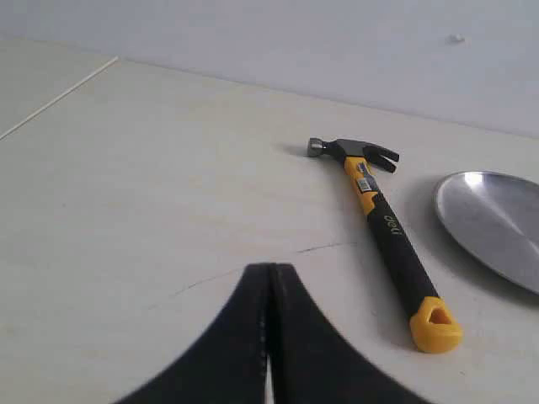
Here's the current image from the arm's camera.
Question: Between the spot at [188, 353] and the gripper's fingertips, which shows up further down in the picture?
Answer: The spot at [188, 353].

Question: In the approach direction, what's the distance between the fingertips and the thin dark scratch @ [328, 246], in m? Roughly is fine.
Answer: 0.24m.

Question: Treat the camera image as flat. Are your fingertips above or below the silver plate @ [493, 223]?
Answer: Below.

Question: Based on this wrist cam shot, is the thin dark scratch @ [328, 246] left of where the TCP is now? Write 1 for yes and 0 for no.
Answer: 0

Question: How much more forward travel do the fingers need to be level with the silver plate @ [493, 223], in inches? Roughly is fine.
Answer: 12in.

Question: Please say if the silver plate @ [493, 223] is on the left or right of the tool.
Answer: Right.

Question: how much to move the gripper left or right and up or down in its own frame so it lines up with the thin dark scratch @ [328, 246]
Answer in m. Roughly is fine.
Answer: 0.05m right / 0.12m down.

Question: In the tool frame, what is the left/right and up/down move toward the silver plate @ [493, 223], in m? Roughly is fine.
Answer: 0.24m right / 0.12m down.

